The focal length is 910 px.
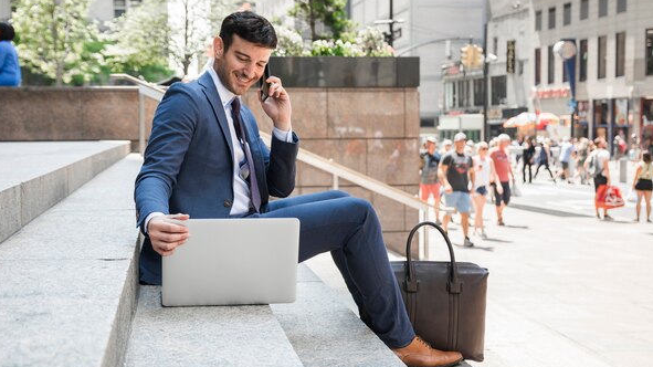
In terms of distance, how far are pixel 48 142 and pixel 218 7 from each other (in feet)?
118

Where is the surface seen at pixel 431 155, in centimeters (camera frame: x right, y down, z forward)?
(212, -57, 1851)

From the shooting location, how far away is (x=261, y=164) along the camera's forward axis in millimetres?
3924

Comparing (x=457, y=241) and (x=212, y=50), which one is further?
(x=457, y=241)

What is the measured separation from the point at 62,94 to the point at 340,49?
4.40 m

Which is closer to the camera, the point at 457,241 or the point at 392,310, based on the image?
the point at 392,310

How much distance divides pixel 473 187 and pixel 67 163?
12.3 meters

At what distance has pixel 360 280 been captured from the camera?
12.7ft

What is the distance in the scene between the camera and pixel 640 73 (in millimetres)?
50646

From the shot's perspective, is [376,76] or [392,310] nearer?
[392,310]

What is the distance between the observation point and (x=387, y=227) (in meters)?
12.3

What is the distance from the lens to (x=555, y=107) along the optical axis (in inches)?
2397

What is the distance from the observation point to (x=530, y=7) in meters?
65.0

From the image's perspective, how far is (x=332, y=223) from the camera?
3786 mm

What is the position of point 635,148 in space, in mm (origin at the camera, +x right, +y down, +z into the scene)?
(15186, -1709, 44934)

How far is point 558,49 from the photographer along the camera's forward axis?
56.3 m

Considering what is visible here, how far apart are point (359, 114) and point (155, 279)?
8.85m

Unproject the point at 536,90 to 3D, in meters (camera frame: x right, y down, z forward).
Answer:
(14.58, -6.49, 63.54)

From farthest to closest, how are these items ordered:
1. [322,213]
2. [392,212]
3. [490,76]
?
1. [490,76]
2. [392,212]
3. [322,213]

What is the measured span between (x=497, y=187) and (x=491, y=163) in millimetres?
958

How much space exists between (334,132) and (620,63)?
4444cm

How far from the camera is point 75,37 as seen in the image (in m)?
52.5

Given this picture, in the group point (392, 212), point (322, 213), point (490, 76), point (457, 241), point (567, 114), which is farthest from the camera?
point (490, 76)
